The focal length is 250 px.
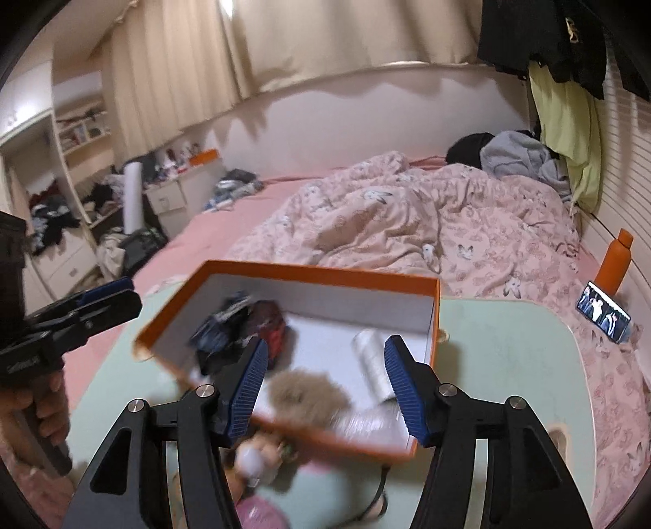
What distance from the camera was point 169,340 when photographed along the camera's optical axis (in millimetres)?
221

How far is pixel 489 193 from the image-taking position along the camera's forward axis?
67.2 centimetres

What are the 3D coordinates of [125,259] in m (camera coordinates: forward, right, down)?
(1.347, -1.398, -0.123)

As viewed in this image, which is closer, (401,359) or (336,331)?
(401,359)

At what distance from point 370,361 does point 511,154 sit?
40.49 inches

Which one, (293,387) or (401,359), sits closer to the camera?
(401,359)

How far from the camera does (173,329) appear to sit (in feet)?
0.747

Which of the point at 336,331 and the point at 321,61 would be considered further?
the point at 321,61

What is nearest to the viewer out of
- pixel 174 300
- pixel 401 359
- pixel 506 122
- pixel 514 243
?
pixel 401 359

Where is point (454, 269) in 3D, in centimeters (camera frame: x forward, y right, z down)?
(54.0, 30.5, -1.8)

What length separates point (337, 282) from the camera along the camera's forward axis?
0.216 m

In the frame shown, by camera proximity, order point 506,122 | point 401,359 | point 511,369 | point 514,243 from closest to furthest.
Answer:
1. point 401,359
2. point 511,369
3. point 514,243
4. point 506,122

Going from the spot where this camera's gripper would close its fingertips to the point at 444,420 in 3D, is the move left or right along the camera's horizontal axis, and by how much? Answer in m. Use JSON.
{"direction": "right", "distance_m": 0.035}

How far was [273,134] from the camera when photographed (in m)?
1.295

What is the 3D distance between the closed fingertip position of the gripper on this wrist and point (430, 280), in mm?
98

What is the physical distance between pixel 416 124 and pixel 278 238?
0.913m

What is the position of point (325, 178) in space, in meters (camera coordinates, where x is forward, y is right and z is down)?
(1.061, 0.001, -0.437)

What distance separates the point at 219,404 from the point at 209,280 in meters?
0.231

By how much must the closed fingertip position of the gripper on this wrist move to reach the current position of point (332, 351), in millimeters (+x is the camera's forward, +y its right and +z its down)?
(95, 5, 32)

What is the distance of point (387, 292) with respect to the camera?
202mm

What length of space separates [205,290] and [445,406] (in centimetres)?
27.2

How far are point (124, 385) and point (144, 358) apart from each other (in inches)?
1.96

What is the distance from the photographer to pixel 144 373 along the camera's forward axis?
239mm

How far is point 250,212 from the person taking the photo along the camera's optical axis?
118.4 cm

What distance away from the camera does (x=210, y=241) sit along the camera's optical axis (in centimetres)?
101.2

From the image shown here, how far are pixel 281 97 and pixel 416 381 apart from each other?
150.3 centimetres

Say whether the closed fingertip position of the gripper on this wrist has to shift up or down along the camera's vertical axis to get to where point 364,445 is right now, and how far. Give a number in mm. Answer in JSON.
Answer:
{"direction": "down", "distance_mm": 44}
